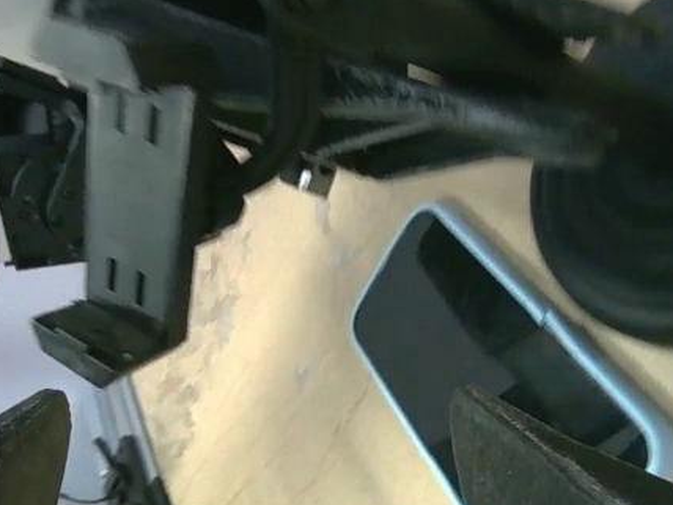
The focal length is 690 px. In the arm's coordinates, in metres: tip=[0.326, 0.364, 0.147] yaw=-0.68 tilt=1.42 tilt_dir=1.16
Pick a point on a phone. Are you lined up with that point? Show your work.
Phone: pixel (516, 354)
Where the gripper would land if lowered vertically: (634, 453)
Offset right in the picture: about -0.031 m
Offset up in the picture: about 0.040 m
Picture right, in the arm's axes = (cos(yaw), sin(yaw)) = (cos(-0.68), sin(-0.68)) = (0.778, -0.629)
Picture up, in the arm's axes = (-sin(yaw), cos(yaw)) = (0.629, 0.778)
Move = offset right * picture right + offset up * picture up = -0.031 * (0.778, -0.629) + 0.040 * (0.629, 0.778) = (0.001, 0.051) m
Target = tip + move = (0.326, 0.364) + (0.001, 0.051) = (0.327, 0.415) m
Distance to move = sqrt(0.001^2 + 0.051^2) = 0.051 m
Lined up (within 0.02 m)? 0.051 >= 0.02, so no
